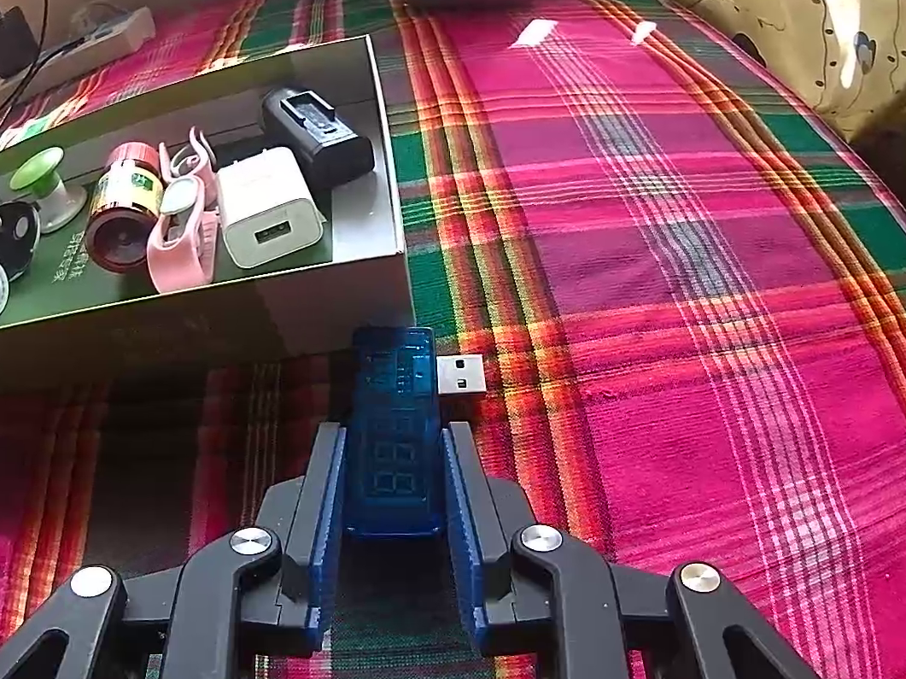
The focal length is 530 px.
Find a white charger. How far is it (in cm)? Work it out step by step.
Pixel: (270, 218)
Opposite edges: (220, 225), (308, 188)
Apparent span = √((308 - 220)² + (225 - 188)²) = 95 px
True span ≈ 3.2 cm
Depth = focal length · true span / apparent span = 530 · 3.2 / 95 = 17.9 cm
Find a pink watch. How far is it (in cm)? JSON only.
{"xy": [179, 253], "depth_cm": 16.5}
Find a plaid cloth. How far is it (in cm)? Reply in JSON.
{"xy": [734, 365], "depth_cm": 12.9}
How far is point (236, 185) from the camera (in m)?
0.181
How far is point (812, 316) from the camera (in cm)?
13.3
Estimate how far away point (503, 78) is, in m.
0.249
